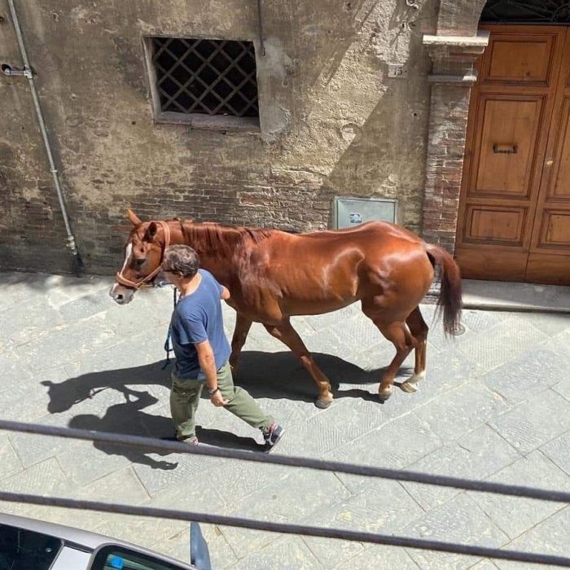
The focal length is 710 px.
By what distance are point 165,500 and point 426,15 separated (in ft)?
14.4

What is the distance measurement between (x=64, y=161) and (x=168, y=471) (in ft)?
11.6

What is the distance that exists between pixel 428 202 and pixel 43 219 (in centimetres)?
410

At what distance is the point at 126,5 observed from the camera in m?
6.28

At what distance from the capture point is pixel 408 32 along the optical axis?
598 centimetres

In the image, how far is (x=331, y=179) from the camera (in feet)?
22.5

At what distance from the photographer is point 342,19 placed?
19.8ft

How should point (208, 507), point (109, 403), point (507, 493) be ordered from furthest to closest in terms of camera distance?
point (109, 403)
point (208, 507)
point (507, 493)

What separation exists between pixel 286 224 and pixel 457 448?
2.90m

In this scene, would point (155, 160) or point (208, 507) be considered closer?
point (208, 507)

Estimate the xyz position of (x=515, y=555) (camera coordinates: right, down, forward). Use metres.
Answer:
(0.76, 0.89, 2.32)

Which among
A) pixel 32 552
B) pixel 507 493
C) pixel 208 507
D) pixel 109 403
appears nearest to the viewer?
pixel 507 493

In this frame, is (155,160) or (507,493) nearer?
(507,493)

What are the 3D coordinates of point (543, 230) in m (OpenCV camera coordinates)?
(2.54, -0.53, 6.93)

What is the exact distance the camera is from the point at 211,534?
487 cm

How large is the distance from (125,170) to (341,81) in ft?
7.82

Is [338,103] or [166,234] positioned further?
[338,103]

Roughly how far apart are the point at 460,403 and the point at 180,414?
2323mm

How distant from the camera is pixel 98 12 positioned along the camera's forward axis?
634 centimetres

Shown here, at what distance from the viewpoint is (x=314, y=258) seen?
17.7ft

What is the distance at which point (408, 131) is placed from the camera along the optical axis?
21.1 feet

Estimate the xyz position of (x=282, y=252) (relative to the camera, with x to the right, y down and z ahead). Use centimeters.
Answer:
(-2, -25, 542)

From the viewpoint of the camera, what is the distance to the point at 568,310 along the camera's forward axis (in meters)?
6.80
